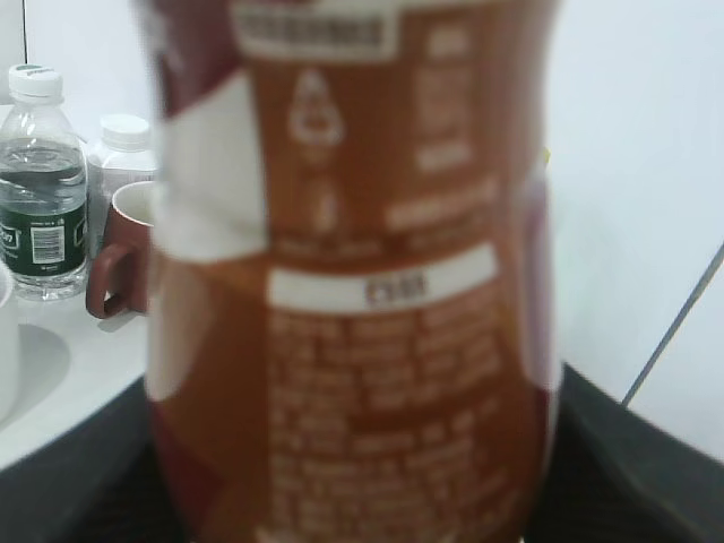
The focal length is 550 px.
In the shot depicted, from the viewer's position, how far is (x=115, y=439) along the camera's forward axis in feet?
0.250

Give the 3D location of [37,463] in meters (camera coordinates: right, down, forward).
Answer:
(-0.041, 0.027, 0.071)

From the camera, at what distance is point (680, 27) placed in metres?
0.381

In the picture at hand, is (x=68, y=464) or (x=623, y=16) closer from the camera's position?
(x=68, y=464)

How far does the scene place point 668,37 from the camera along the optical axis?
0.386 m

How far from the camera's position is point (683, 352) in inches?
17.47

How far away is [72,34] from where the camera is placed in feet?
1.974

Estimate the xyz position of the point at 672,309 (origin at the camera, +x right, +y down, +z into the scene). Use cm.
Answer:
(24.1, 4.6, 43.8)

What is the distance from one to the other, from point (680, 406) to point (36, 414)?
47.6 cm

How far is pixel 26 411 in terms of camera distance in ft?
1.125

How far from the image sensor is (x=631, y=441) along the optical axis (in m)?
0.076

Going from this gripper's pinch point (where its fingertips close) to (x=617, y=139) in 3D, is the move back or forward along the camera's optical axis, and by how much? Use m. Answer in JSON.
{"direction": "forward", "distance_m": 0.300}

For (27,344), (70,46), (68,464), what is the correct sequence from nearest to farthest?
(68,464), (27,344), (70,46)

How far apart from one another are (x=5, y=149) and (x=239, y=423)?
0.397 m

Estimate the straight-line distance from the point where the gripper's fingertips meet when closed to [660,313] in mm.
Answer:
401

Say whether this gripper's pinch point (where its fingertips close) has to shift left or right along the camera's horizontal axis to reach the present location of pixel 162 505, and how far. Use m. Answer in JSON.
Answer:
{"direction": "left", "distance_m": 0.028}

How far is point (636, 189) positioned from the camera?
42.6 cm

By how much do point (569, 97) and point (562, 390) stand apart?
38.3cm

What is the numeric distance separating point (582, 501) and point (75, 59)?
0.682 m

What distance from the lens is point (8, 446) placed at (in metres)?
0.320

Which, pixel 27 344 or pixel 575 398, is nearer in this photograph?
pixel 575 398

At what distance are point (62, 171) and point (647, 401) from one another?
495mm

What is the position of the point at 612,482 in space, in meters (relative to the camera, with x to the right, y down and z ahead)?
(0.030, 0.028, 0.068)

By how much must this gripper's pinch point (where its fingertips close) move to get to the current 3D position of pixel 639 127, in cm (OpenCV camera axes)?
(20.3, -11.6, 29.0)

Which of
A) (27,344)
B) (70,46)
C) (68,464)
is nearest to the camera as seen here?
(68,464)

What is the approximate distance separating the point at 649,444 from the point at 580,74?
1.296 feet

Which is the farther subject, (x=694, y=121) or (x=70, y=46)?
(x=70, y=46)
